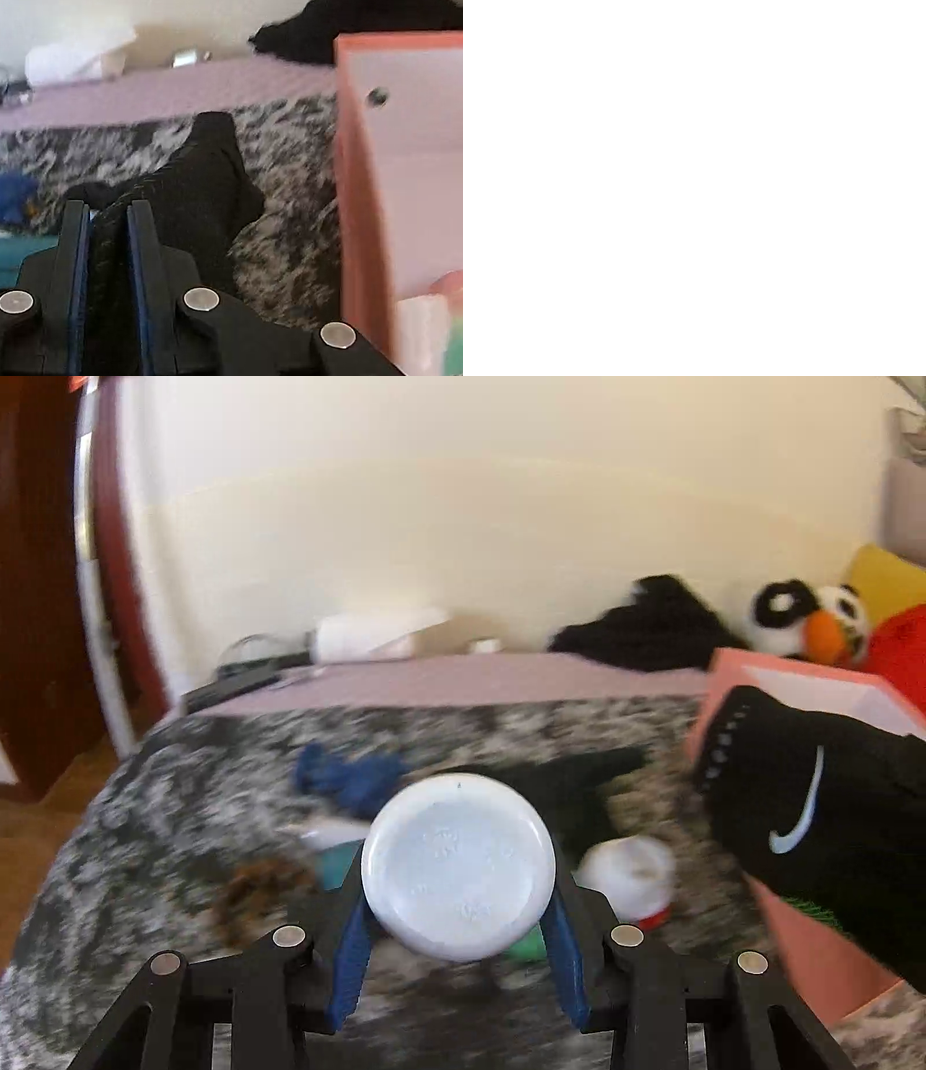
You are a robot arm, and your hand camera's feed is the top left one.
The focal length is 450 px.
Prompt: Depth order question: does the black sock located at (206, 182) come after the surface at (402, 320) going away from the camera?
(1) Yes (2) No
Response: 2

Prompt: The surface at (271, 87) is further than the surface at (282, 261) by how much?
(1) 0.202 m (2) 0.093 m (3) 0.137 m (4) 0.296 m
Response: 1

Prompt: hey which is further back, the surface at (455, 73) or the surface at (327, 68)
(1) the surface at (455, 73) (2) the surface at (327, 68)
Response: 2

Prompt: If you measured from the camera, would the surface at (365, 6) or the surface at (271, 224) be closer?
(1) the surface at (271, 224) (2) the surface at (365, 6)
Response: 1

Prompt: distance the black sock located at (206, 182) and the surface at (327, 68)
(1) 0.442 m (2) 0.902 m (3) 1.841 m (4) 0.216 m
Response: 1

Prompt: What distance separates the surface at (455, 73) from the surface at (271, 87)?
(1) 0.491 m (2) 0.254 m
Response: 2

